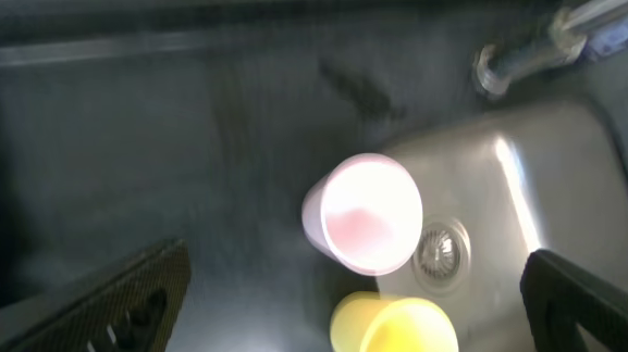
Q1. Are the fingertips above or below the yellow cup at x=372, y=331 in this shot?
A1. above

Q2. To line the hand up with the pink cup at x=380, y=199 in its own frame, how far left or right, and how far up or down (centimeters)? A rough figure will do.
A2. right by 2 centimeters; down by 7 centimeters

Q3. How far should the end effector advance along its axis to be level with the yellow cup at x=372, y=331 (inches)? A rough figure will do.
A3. approximately 3 inches

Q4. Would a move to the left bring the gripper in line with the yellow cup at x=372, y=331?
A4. no

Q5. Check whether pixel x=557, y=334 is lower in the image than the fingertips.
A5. yes

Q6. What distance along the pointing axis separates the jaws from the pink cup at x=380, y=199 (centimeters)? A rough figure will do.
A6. approximately 16 centimeters

